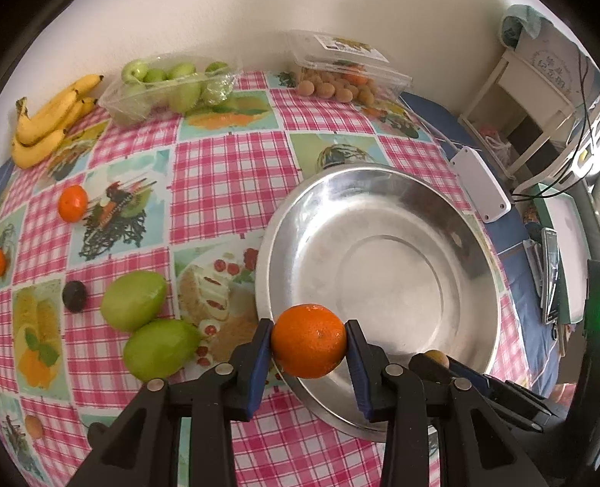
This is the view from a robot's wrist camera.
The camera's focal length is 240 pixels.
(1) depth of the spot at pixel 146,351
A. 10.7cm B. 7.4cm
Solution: A
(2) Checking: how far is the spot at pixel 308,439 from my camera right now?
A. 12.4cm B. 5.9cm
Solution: A
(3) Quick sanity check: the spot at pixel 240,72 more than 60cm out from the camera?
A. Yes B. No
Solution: B
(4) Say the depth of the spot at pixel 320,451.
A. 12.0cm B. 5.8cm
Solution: A
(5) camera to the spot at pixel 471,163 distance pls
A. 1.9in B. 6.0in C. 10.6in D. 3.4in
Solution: C
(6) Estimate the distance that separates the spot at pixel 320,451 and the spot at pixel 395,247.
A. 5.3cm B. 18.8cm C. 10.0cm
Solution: B
